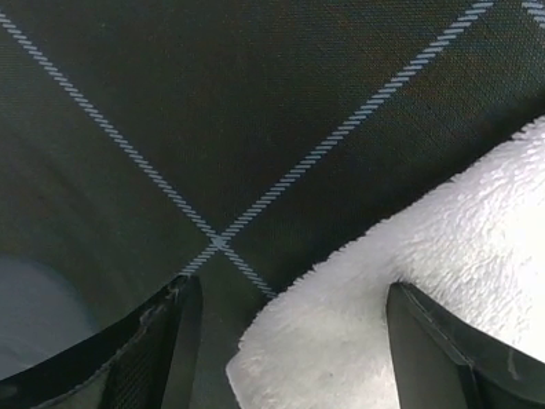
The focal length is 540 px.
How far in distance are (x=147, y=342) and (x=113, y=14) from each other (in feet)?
0.31

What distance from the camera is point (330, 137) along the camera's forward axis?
14.2 cm

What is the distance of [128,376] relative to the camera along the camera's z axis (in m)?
0.09

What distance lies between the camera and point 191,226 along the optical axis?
0.547ft

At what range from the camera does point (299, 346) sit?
0.16 m

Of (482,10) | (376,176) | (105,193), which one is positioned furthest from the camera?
(105,193)

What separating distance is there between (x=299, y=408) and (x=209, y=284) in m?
0.05

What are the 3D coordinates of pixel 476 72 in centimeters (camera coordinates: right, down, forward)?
(4.8, -3.1, 12.5)

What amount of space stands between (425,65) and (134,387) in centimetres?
9.5

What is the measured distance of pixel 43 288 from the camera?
197 mm

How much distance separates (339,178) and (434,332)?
5.9cm

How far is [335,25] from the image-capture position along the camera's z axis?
13.1 centimetres

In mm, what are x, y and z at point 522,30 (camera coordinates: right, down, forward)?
(56, -39, 118)

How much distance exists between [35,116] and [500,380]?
0.496 feet

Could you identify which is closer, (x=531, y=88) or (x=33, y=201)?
(x=531, y=88)

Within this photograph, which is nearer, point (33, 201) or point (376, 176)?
point (376, 176)

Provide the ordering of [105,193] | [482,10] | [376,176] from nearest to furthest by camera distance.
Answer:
[482,10] → [376,176] → [105,193]

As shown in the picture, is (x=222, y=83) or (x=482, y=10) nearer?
(x=482, y=10)

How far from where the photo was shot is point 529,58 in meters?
0.12

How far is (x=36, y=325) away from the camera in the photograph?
20.4 cm

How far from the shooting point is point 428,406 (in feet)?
0.33

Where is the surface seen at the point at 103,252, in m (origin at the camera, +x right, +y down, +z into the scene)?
(-0.056, 0.016, 0.182)

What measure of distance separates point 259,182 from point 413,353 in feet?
0.21
